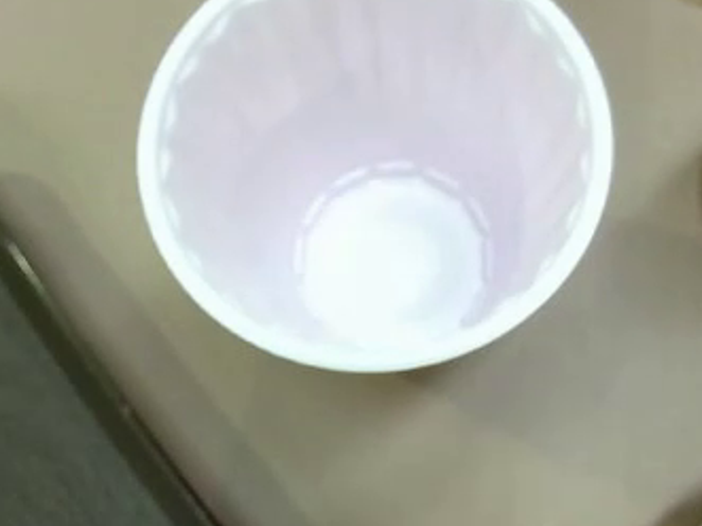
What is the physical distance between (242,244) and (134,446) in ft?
0.248

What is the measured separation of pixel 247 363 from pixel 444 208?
3.19 inches

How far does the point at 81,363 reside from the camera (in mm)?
229

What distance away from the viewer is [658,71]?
266 mm

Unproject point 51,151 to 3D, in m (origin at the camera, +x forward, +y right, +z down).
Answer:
(0.251, -0.103, -0.039)

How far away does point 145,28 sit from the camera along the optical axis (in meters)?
0.264

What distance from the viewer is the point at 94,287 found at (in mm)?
241

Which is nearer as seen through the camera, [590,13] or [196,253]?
[196,253]

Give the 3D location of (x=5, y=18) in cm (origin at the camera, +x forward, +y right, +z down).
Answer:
(26.4, -13.0, -9.5)

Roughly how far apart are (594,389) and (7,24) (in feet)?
0.813

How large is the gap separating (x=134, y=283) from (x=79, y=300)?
2.0 centimetres

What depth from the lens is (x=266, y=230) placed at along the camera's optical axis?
22.7cm

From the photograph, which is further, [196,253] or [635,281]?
[635,281]

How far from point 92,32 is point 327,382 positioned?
0.152 m

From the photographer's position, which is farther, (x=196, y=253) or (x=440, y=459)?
(x=440, y=459)

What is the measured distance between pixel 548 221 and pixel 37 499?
0.585 ft

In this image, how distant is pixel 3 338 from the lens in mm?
241

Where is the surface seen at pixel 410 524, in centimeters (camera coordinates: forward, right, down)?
(22.7, 1.9, 8.0)

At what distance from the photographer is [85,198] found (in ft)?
0.813

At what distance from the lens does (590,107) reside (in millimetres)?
158

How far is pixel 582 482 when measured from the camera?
0.231 m
